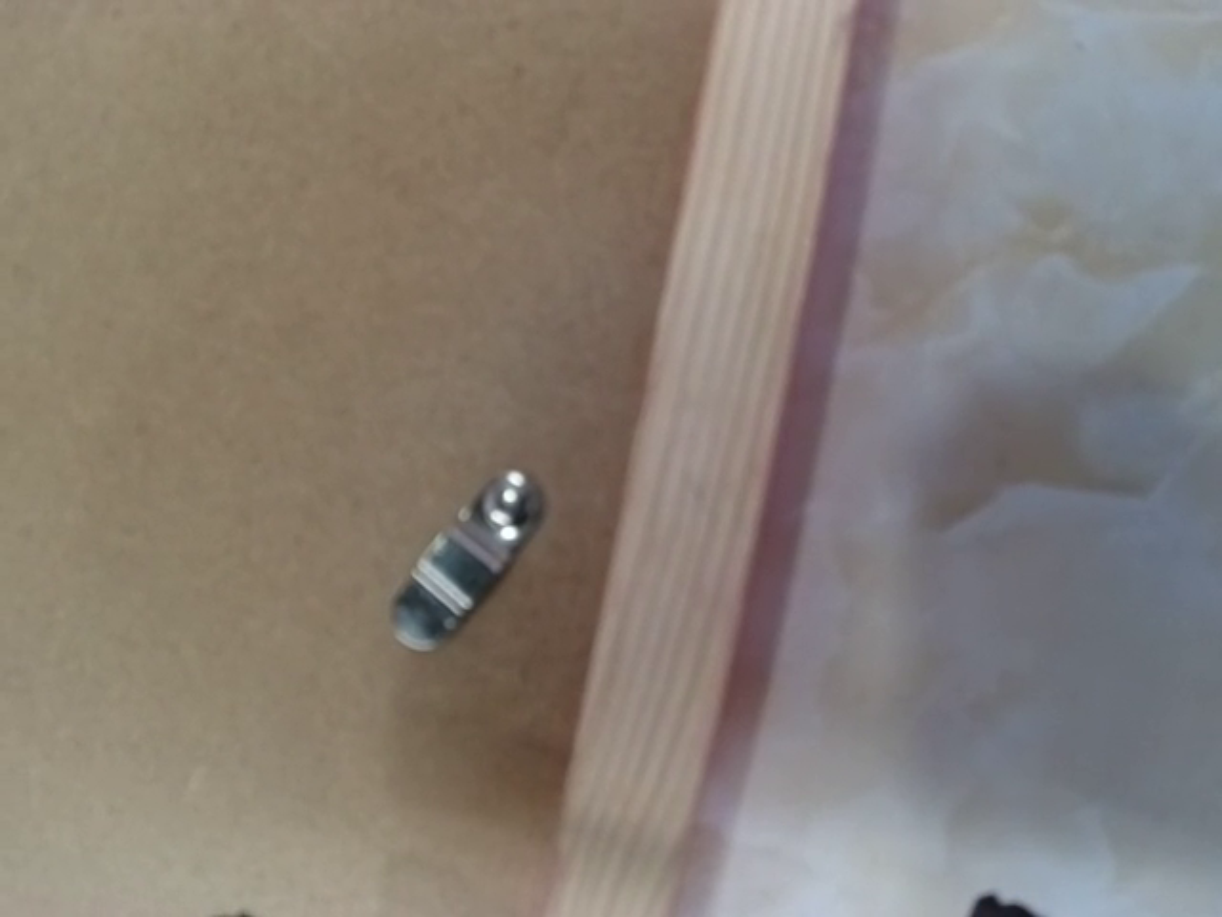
What is the maximum extent of the small metal clip in cm? Answer in a sentence.
From one end to the other, the small metal clip is roughly 2.7 centimeters.
